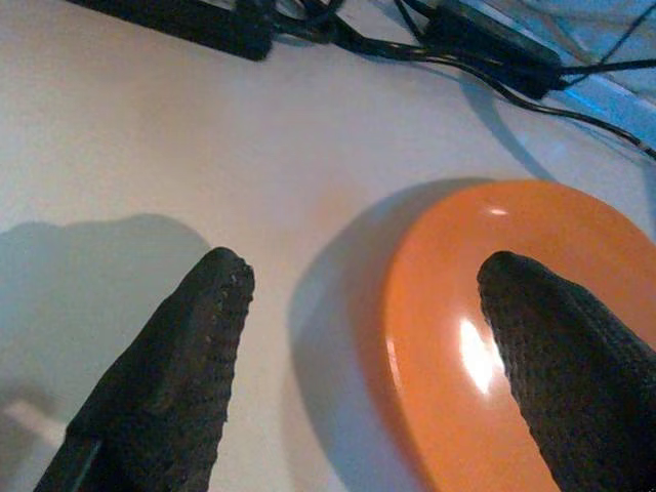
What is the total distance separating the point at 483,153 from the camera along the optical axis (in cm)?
29.7

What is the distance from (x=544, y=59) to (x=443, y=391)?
1.202 feet

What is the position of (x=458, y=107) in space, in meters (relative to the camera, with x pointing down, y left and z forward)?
(-0.114, -0.100, 0.327)

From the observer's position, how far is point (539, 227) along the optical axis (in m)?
0.241

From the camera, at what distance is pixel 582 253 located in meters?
0.242

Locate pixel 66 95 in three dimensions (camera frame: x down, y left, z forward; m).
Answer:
(-0.070, 0.120, 0.186)

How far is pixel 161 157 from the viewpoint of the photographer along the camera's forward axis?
0.603 ft

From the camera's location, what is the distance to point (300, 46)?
0.961 feet

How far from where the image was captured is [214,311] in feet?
0.251

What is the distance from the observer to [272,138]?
21.9 centimetres

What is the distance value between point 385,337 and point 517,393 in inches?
2.58

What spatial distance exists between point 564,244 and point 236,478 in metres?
0.214

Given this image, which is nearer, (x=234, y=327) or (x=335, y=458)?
(x=234, y=327)

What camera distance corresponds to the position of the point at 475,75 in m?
0.377

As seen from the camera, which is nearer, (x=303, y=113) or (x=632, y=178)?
(x=303, y=113)

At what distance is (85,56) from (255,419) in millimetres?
196

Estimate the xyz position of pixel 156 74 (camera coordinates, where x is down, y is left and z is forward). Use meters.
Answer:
(-0.094, 0.093, 0.219)

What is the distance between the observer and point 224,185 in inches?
7.38

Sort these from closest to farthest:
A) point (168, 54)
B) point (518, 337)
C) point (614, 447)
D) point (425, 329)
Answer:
point (614, 447)
point (518, 337)
point (425, 329)
point (168, 54)

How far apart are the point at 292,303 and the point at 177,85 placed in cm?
14.0

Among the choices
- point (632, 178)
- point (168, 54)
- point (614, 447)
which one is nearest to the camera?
point (614, 447)

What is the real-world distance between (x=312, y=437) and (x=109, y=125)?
0.517 ft

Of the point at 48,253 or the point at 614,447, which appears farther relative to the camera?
the point at 48,253
